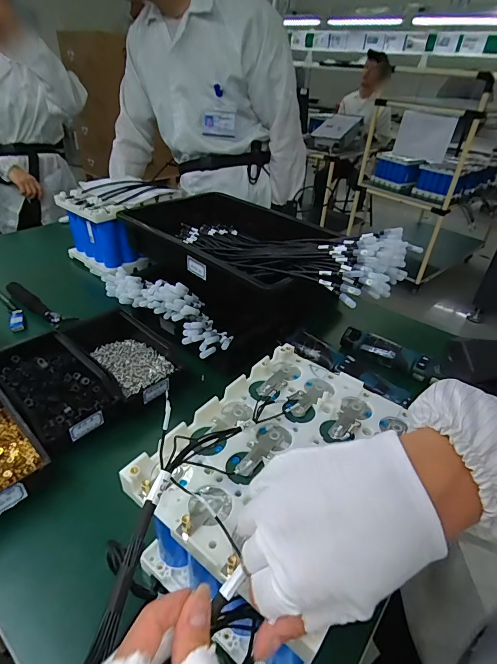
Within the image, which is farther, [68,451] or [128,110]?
[128,110]

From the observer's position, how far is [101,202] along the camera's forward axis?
2.736ft

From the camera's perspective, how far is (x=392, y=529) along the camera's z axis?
18.5 cm

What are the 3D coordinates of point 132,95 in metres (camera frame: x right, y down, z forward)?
(-0.343, -0.694, 1.101)

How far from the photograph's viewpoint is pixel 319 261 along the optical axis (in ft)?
1.941

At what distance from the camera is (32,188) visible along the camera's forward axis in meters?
1.241

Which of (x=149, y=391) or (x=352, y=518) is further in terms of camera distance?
(x=149, y=391)

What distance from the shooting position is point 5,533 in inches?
15.14

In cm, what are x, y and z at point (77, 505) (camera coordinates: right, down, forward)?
(-19.5, 19.8, 42.4)

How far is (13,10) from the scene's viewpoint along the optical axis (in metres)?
1.029

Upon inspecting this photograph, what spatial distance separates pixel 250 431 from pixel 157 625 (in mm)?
167

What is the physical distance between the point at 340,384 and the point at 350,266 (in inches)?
9.05

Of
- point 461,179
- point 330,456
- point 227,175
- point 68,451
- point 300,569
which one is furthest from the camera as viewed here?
point 461,179

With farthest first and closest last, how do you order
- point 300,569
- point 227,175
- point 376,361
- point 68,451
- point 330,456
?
point 227,175 → point 376,361 → point 68,451 → point 330,456 → point 300,569

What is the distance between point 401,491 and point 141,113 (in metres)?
1.263

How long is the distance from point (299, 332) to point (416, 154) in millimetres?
2231

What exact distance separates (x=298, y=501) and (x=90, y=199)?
849 millimetres

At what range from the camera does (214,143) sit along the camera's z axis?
1.037 metres

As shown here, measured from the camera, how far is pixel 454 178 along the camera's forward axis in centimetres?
227.3

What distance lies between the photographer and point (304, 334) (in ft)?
2.180

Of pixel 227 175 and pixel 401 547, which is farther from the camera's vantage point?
pixel 227 175

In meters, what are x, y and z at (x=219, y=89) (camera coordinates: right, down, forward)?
(-0.074, -0.620, 0.957)

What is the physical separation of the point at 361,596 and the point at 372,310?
645 mm
